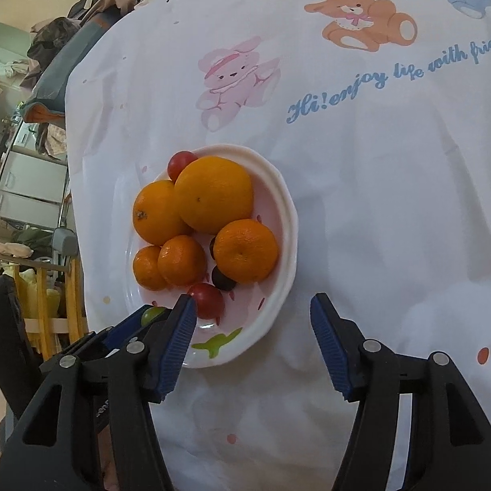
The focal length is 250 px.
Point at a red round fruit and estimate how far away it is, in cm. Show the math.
Location: (181, 158)
Opposite edges: (168, 175), (190, 151)
Apparent size = sqrt((190 - 168)**2 + (175 - 151)**2) = 33 px
Actual size ~ 2.9 cm
Depth = focal length * actual size / apparent size = 250 * 2.9 / 33 = 22.0 cm
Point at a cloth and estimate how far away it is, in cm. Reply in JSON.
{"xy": [427, 155], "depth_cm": 13.0}
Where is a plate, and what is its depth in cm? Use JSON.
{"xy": [253, 307], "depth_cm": 18.1}
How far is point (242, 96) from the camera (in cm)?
22.9
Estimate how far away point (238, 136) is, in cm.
22.2
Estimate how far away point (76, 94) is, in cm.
34.5
